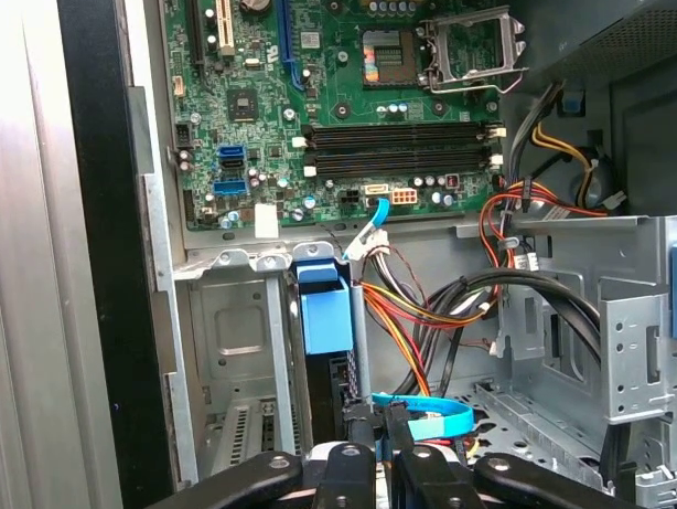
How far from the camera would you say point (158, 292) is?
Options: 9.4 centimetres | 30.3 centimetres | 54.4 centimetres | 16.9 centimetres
16.9 centimetres
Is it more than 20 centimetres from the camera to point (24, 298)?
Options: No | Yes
Yes
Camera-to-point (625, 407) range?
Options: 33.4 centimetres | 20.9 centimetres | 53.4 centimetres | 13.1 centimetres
20.9 centimetres
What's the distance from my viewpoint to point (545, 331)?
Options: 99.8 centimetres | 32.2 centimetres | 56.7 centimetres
32.2 centimetres
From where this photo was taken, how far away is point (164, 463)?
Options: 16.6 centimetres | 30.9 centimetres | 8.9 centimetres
16.6 centimetres
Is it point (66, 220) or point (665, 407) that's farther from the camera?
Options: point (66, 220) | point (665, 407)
point (66, 220)
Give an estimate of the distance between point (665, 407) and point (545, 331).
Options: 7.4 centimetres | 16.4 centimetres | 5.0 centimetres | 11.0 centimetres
11.0 centimetres
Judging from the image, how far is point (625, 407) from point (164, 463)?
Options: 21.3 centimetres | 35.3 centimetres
21.3 centimetres
